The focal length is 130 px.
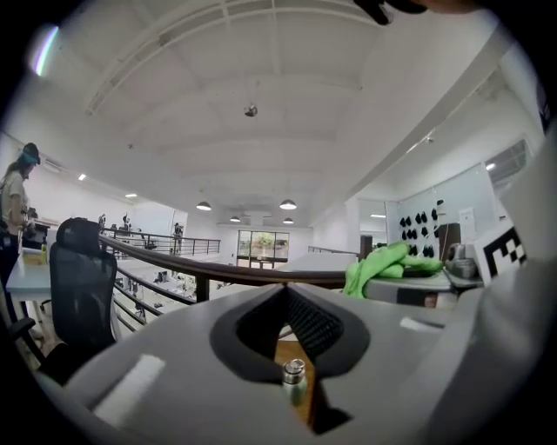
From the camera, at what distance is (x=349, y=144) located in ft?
7.618

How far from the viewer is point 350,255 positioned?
6.818 feet

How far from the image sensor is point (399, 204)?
10.337 ft

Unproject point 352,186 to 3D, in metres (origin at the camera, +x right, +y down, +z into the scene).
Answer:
(1.366, -0.682, 2.325)

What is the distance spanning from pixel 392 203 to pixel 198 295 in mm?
4747

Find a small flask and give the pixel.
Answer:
(295, 381)

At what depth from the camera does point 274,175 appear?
4637 millimetres

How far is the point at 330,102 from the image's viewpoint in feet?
6.478

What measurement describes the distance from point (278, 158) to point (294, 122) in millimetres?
1383

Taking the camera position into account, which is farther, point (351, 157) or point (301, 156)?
point (301, 156)

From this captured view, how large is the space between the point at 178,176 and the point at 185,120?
2.904 m

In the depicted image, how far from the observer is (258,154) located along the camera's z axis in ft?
12.137

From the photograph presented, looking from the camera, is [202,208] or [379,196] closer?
[379,196]

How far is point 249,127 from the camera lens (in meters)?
2.739

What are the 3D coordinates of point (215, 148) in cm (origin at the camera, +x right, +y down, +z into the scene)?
(-197.5, -219.1, 336.8)

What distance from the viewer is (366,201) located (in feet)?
11.136

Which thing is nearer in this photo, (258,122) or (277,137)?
(258,122)

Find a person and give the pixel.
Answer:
(16, 195)

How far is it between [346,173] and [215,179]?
188.54 inches
